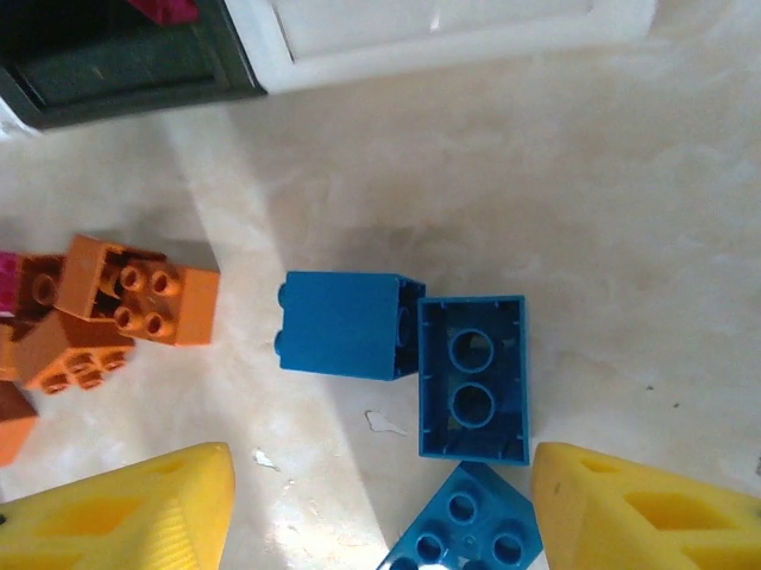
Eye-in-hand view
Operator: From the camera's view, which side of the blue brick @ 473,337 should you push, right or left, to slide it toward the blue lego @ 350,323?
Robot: right
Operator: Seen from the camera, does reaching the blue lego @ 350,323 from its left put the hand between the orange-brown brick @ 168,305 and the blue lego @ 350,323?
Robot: yes
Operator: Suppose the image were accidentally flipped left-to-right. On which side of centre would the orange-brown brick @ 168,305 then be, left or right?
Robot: right
